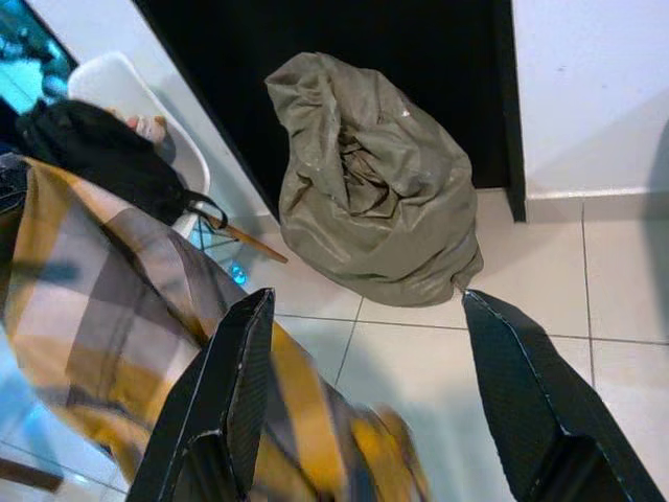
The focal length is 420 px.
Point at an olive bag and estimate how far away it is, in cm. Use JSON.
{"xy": [376, 187], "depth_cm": 93.6}
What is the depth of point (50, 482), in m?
1.160
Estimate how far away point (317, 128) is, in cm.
94.5
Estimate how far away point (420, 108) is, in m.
1.086
